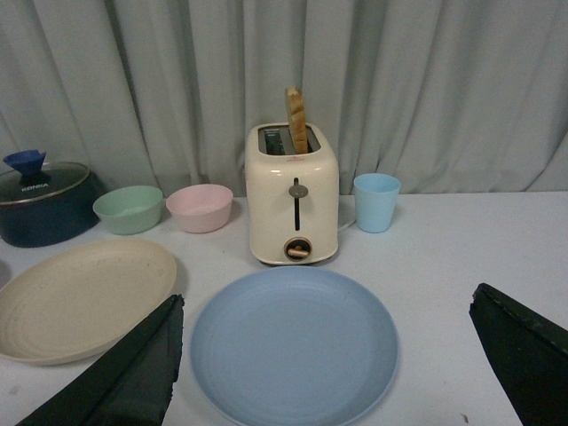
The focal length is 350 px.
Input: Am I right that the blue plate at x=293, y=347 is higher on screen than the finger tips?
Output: No.
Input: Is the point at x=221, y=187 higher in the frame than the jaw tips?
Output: Yes.
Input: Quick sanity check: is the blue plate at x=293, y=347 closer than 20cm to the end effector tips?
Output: No.
